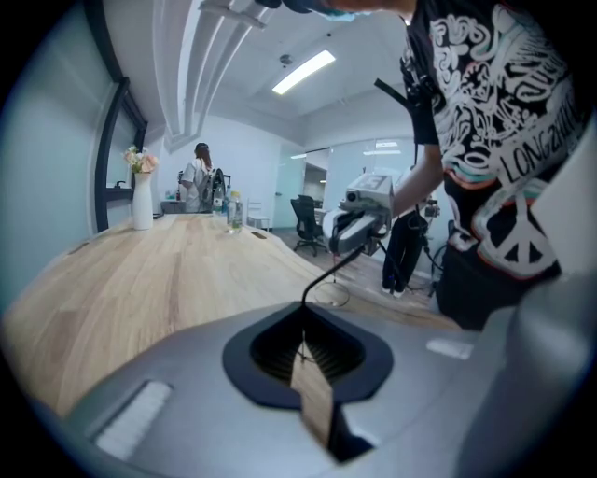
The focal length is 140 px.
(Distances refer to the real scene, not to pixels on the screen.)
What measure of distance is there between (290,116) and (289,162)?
153.2 centimetres

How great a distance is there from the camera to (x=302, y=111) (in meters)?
3.426

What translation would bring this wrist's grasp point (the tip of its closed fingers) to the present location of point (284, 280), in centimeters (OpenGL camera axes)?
(-3.8, -4.0, -16.7)

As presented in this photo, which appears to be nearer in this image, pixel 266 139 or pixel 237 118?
pixel 237 118

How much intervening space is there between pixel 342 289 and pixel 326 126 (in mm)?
4527

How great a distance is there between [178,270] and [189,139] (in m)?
3.504

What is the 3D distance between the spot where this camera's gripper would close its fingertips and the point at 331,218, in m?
0.173

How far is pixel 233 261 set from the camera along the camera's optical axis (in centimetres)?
32.1

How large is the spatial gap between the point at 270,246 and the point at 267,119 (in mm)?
4317

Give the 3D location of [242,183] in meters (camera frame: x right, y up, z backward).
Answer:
(-1.446, 1.287, -3.252)

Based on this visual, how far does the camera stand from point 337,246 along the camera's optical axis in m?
0.192

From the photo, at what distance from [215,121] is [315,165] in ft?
9.691

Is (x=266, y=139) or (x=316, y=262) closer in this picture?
(x=316, y=262)

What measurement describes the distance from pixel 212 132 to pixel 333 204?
3469mm

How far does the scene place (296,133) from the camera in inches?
151.43

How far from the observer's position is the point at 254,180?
343.2 centimetres

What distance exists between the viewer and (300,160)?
4.155 metres

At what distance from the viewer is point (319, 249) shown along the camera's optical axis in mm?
3020

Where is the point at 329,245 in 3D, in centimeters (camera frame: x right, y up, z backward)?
(4.4, -1.5, -20.2)

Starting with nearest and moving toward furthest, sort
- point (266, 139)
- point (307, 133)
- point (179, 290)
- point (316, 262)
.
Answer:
point (179, 290) < point (316, 262) < point (266, 139) < point (307, 133)

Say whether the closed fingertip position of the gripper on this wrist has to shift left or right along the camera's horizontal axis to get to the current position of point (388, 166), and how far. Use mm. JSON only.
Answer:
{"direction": "right", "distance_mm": 1823}

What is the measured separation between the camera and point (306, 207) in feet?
7.657

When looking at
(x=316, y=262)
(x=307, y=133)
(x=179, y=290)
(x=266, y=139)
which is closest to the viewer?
(x=179, y=290)

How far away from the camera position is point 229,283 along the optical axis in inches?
9.29

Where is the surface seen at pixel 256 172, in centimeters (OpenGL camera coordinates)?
(-114.4, 163.6, -340.2)

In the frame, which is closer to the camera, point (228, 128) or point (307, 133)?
point (228, 128)

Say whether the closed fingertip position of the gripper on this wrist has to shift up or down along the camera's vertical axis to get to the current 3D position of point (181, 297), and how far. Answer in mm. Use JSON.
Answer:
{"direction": "down", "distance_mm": 45}
